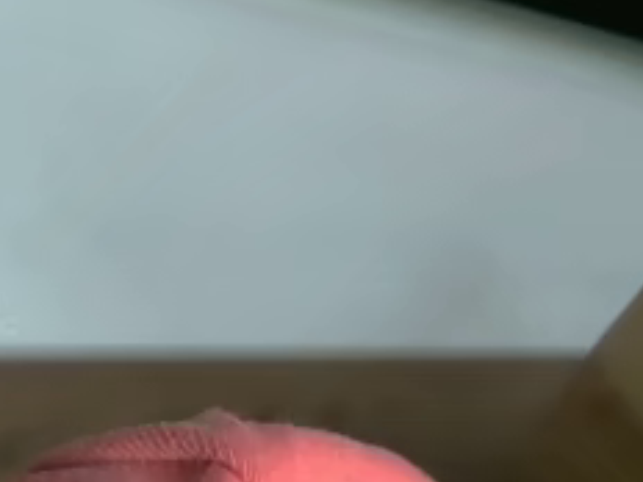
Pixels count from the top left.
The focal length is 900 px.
nearer the camera? the spot at pixel (281, 103) or the spot at pixel (539, 156) The spot at pixel (281, 103).
nearer the camera? the spot at pixel (200, 256) or the spot at pixel (347, 380) The spot at pixel (200, 256).
nearer the camera? the spot at pixel (270, 319) or the spot at pixel (20, 289) The spot at pixel (20, 289).
Could you check if the spot at pixel (236, 84) is closer to the camera than 1000 mm? Yep.
Now find how far the spot at pixel (236, 84) is from the spot at pixel (347, 380). Measure in millimetres. Around 382 mm.
